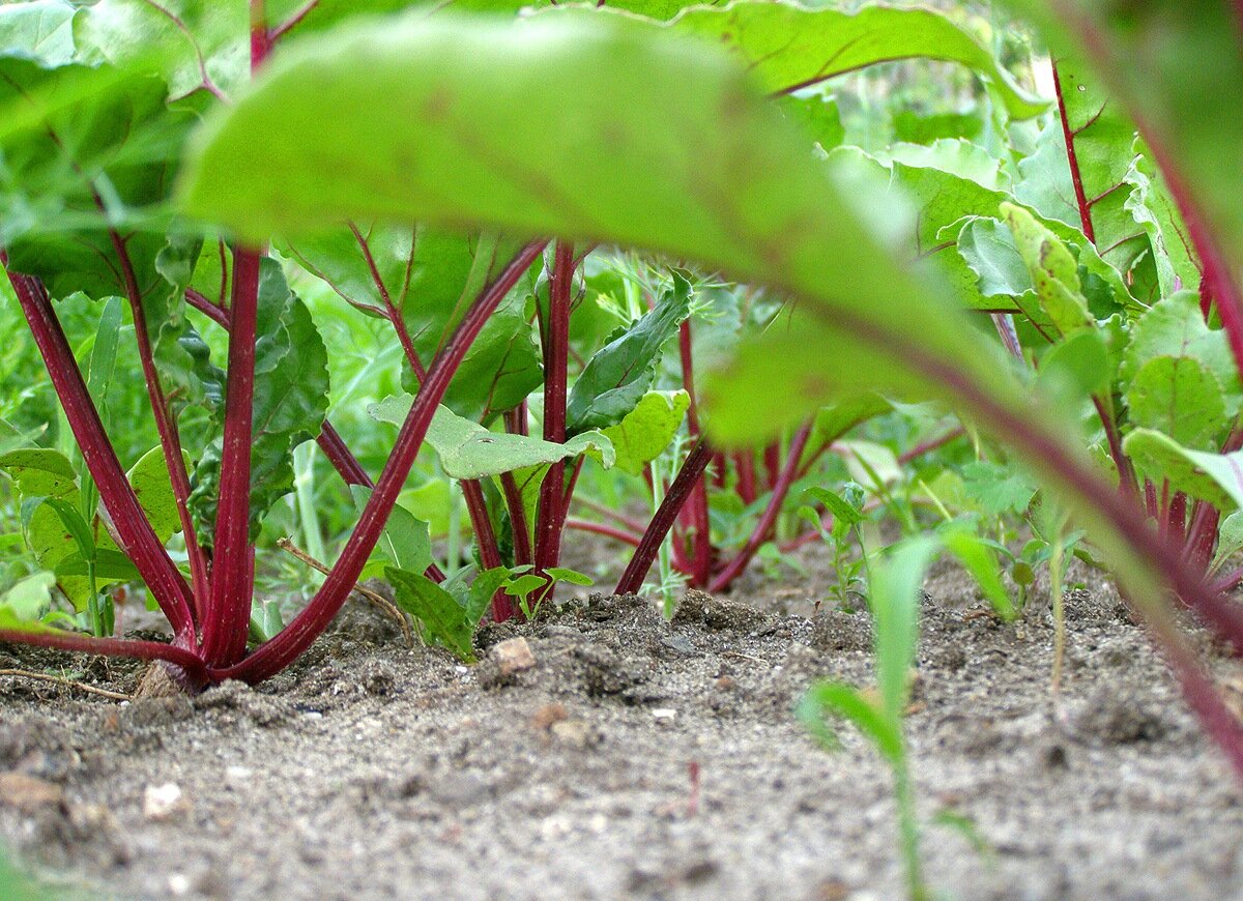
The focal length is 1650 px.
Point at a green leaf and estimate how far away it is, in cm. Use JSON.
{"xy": [635, 186], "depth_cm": 29.4}
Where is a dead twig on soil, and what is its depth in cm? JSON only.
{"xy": [356, 588], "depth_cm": 46.0}
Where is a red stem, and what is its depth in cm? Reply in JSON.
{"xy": [384, 487], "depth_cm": 42.2}
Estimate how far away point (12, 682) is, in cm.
44.3
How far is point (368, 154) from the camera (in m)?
0.296
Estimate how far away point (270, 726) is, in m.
0.406
